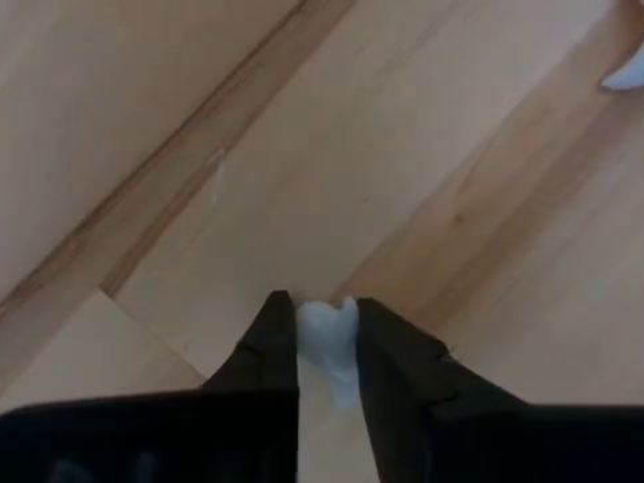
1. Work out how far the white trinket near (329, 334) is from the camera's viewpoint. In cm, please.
10.8
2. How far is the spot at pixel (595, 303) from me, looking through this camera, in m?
0.112
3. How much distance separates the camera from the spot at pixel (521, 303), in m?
0.111
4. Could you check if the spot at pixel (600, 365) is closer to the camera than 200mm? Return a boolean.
True
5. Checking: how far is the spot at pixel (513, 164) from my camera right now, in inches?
4.1
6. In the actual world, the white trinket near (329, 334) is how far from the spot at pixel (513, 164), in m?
0.061
